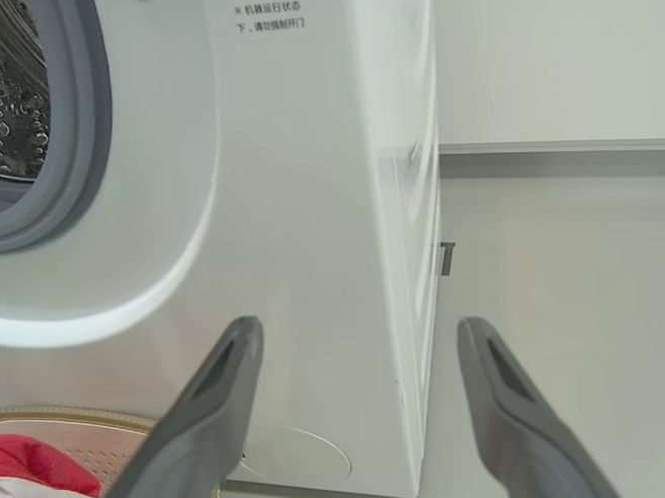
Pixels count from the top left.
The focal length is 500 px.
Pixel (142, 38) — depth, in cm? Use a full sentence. The distance from the camera to pixel (142, 38) is 21.7 cm.
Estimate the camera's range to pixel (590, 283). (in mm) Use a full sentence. From the lens, pixel (590, 283) is about 569 mm away.
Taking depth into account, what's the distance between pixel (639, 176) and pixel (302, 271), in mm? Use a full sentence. The real-world distance between pixel (639, 176) and pixel (302, 271) is approximately 674 mm.
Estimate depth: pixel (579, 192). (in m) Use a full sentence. In this image, the depth of pixel (579, 192) is roughly 0.729 m.
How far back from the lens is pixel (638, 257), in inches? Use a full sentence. The estimated depth of pixel (638, 257) from the camera is 23.4 in.
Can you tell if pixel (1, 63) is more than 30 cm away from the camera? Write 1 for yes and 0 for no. 1
